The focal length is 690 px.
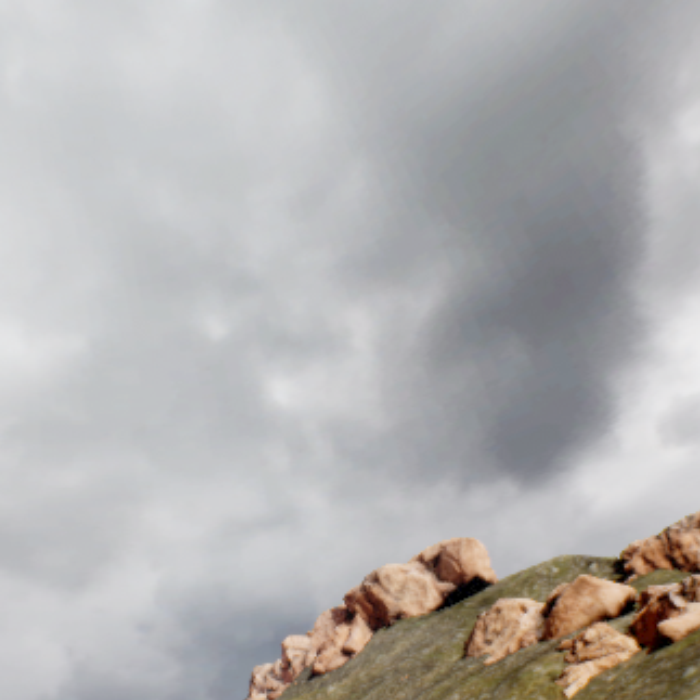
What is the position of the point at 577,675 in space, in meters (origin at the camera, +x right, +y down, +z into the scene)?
(17.11, 24.90, 49.71)

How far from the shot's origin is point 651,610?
55.7 m

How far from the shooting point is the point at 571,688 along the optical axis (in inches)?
1890

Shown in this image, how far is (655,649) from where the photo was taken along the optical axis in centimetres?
3228

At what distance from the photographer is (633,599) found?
2683 inches

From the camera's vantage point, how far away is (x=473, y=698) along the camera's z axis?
54666mm

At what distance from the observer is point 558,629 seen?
65073 mm

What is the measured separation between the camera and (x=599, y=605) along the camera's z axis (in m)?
65.1

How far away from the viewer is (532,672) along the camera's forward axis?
53.8m

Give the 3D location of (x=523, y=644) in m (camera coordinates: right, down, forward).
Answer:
(18.07, 31.39, 69.24)

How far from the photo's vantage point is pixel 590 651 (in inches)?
2058

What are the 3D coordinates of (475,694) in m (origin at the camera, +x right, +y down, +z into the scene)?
(10.72, 29.87, 55.79)

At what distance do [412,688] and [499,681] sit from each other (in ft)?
67.8
